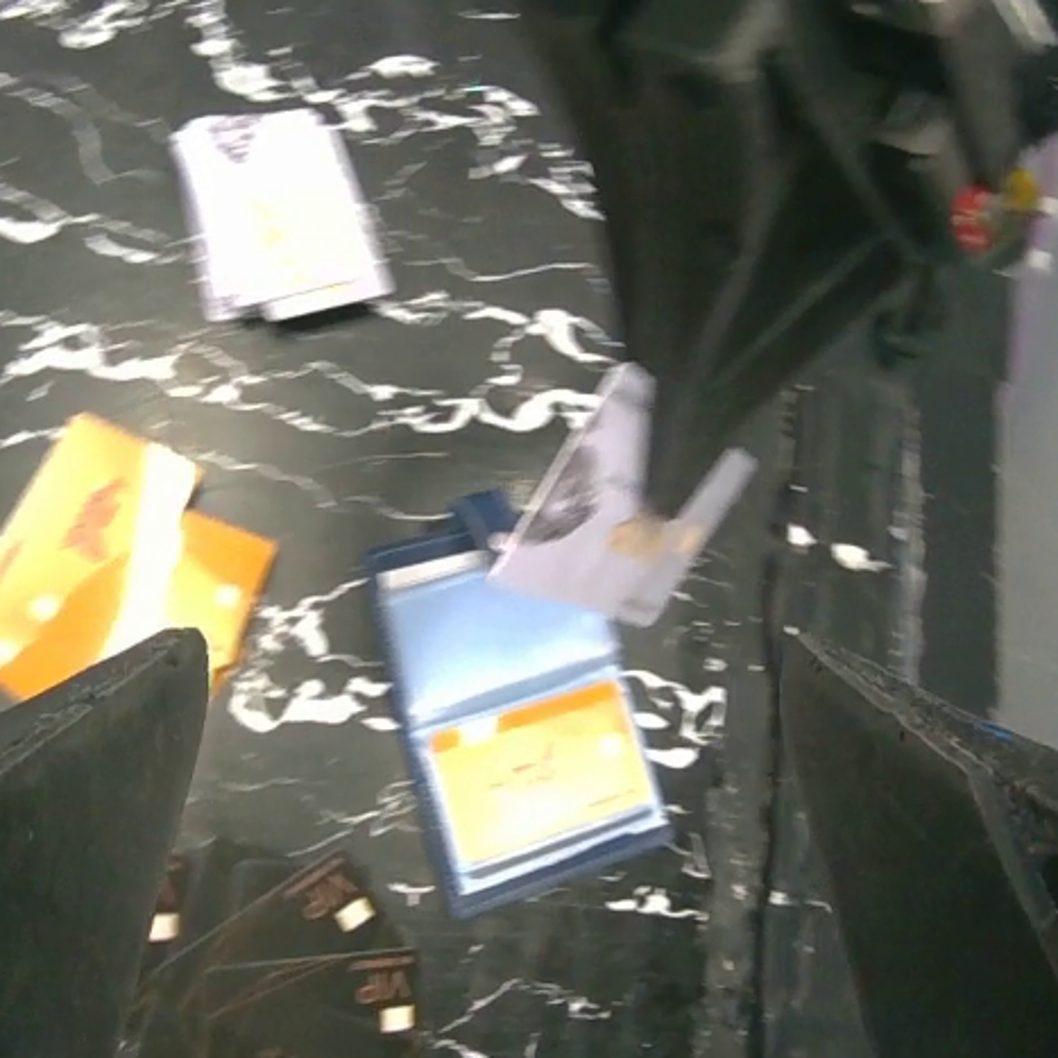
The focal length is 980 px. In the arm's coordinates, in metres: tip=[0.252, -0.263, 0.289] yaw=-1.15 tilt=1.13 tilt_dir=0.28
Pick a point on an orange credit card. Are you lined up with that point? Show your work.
Orange credit card: at (544, 773)
Where the gripper would land if lowered vertically: (318, 727)
Gap right in the picture ~ 0.093 m
Gap up in the picture ~ -0.019 m
Picture right, in the arm's axes = (cos(yaw), sin(yaw)) = (cos(-1.15), sin(-1.15)) = (0.408, -0.913)
Picture up, in the arm's axes = (-sin(yaw), cos(yaw)) = (0.913, 0.408)
Move = gap right * picture right + gap up * picture up = 0.093 * (0.408, -0.913) + (-0.019) * (0.913, 0.408) = (0.021, -0.093) m
Target = tip + move = (0.252, -0.263) + (0.021, -0.093) = (0.273, -0.356) m
Distance to move = sqrt(0.021**2 + (-0.093)**2) = 0.095 m
Lined up (within 0.02 m)? 0.095 >= 0.02, so no
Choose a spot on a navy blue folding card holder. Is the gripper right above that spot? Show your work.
Navy blue folding card holder: at (504, 660)
Where the gripper would land if lowered vertically: (318, 727)
Gap right in the picture ~ 0.075 m
Gap up in the picture ~ 0.028 m
Picture right, in the arm's axes = (cos(yaw), sin(yaw)) = (cos(-1.15), sin(-1.15)) = (0.408, -0.913)
Picture up, in the arm's axes = (-sin(yaw), cos(yaw)) = (0.913, 0.408)
Move = gap right * picture right + gap up * picture up = 0.075 * (0.408, -0.913) + 0.028 * (0.913, 0.408) = (0.056, -0.057) m
Target = tip + move = (0.252, -0.263) + (0.056, -0.057) = (0.308, -0.320) m
Distance to move = sqrt(0.056**2 + (-0.057)**2) = 0.080 m
Lined up (within 0.02 m)? 0.080 >= 0.02, so no
